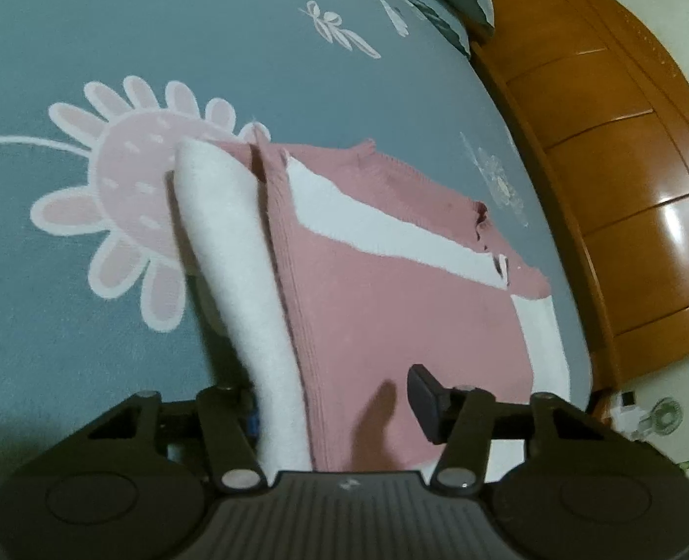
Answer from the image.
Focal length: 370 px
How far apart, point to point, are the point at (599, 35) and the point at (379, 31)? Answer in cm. 90.5
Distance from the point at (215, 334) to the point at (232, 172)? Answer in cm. 6.4
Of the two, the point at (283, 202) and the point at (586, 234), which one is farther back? point at (586, 234)
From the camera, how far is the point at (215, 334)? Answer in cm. 13.9
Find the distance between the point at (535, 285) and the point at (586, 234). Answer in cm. 48.6
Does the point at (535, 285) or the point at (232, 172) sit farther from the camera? point at (535, 285)
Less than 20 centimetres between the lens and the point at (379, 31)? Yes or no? No.
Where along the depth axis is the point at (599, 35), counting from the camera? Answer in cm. 74.2
